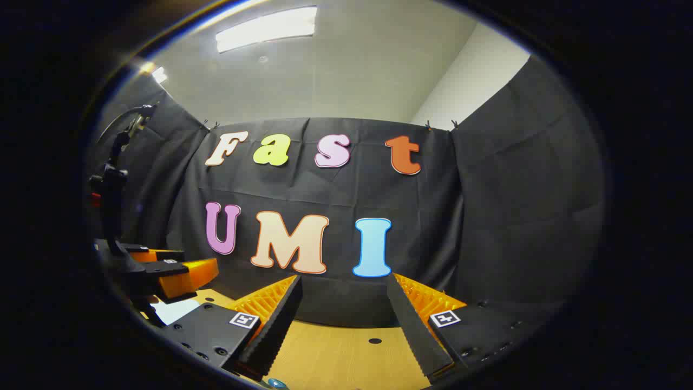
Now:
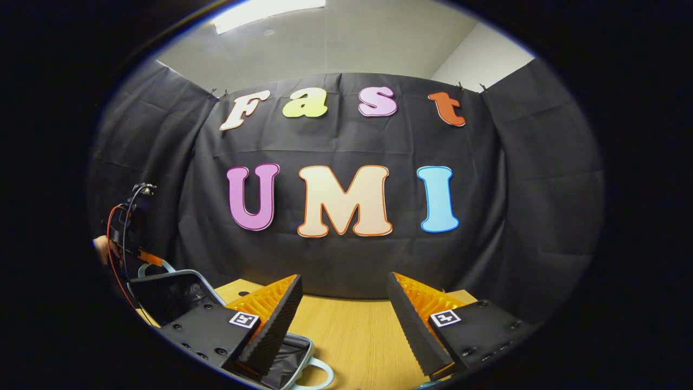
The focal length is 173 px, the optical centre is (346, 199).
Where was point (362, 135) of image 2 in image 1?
[312, 187]
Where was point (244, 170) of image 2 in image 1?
[218, 206]
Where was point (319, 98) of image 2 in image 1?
[283, 147]
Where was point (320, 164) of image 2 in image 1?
[273, 210]
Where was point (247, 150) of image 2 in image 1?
[222, 189]
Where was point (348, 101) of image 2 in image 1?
[307, 150]
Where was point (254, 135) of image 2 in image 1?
[229, 175]
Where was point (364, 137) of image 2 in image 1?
[314, 189]
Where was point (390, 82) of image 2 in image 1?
[350, 129]
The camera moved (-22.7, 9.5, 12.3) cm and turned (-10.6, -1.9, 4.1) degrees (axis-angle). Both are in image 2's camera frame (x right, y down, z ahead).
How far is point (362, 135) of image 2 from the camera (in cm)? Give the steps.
Match in image 1: (312, 187)
Lens distortion: too large to triangulate
Depth ≈ 70.7 cm
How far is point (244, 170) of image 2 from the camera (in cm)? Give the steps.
Match in image 1: (218, 206)
Lens distortion: too large to triangulate
Depth ≈ 68.0 cm
